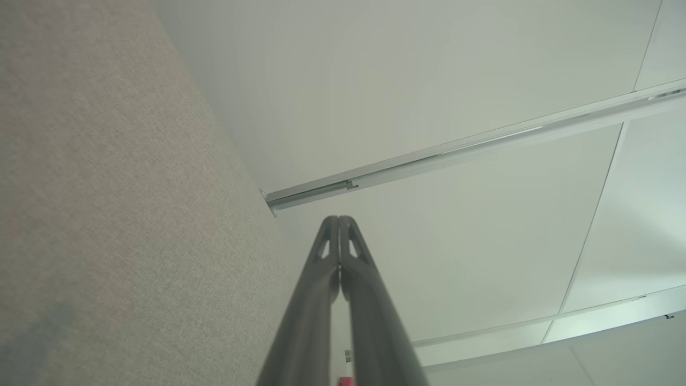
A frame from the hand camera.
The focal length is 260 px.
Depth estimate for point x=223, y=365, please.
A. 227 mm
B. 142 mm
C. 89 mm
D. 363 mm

A.

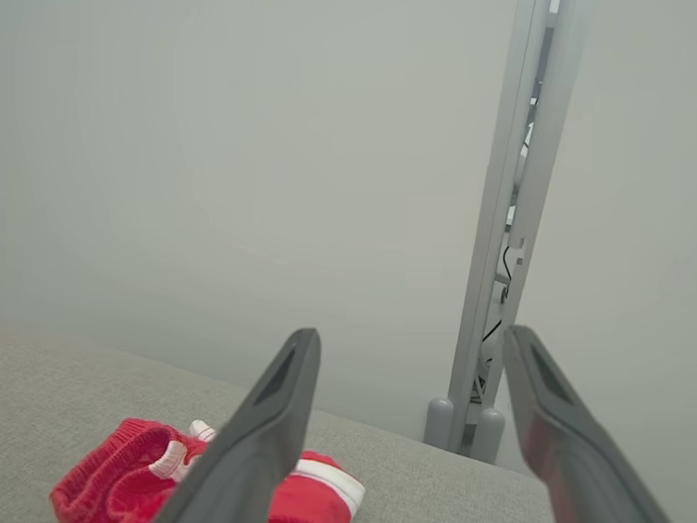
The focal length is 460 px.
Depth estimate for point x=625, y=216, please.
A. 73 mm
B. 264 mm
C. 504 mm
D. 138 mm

C.

